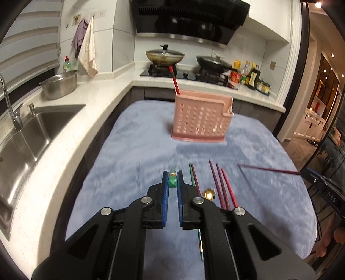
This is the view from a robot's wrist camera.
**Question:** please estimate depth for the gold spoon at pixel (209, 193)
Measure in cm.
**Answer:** I'd say 26.9 cm.

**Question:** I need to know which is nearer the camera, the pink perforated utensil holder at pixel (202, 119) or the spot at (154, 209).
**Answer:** That would be the spot at (154, 209).

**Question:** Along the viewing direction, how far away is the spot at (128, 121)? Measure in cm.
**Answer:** 47.2 cm, roughly.

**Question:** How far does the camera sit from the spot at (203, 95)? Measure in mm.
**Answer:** About 390 mm.

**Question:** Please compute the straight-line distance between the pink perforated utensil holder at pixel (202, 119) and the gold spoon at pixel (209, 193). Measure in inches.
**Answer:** Looks like 8.1 in.

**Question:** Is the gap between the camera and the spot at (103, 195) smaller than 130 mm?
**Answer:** nope

